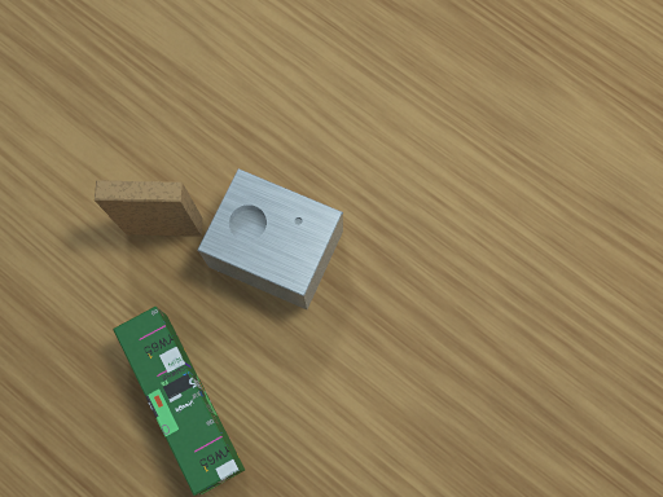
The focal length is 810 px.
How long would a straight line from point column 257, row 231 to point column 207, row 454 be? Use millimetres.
122

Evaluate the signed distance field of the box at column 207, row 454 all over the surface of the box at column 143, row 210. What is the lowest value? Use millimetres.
48

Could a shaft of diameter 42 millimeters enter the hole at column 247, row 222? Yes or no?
No

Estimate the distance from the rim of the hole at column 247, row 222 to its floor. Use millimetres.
8

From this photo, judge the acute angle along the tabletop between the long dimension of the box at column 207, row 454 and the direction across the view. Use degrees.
61

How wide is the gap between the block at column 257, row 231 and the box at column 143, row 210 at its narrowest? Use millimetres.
12

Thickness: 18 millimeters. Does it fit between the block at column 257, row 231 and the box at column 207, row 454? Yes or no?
Yes

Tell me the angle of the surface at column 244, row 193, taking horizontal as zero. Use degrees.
0

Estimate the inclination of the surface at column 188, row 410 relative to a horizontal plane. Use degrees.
0

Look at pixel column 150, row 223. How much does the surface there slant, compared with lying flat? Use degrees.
90

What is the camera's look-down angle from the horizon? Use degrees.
75

